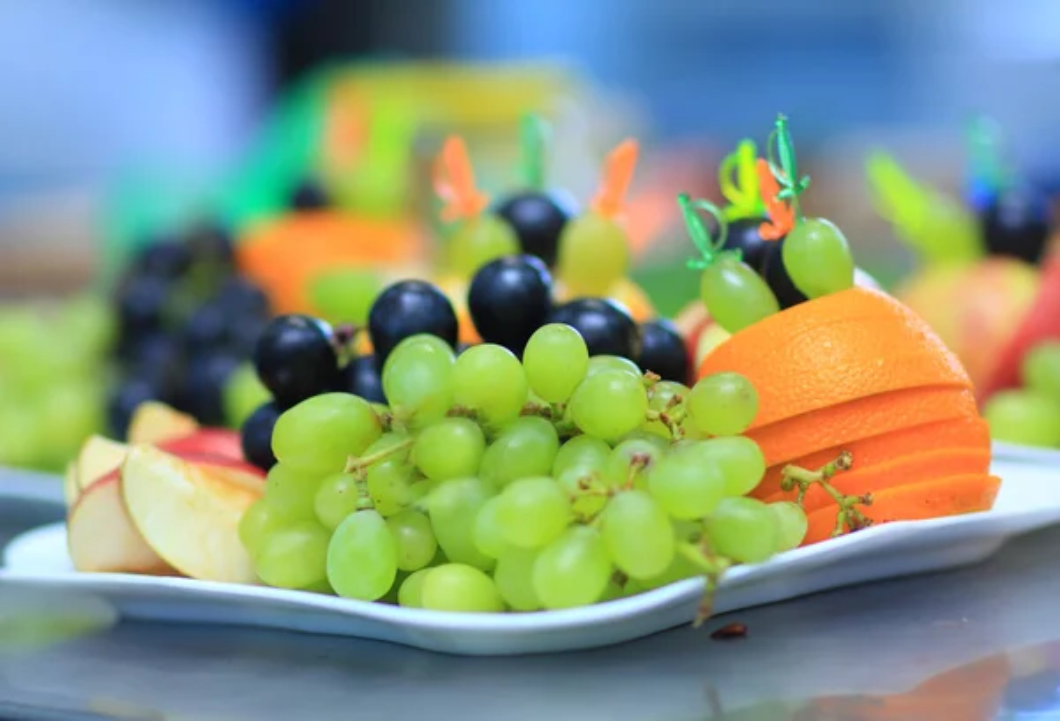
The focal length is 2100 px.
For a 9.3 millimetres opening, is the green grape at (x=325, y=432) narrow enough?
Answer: no
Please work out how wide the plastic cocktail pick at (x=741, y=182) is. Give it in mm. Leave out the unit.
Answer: 11
